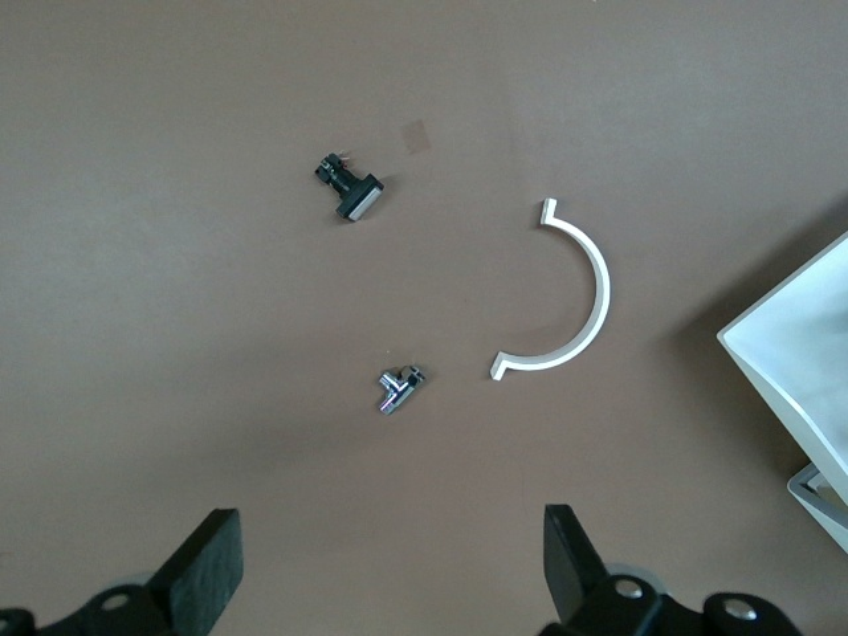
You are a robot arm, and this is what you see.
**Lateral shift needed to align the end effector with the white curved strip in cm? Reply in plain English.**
Roughly 10.9 cm to the right.

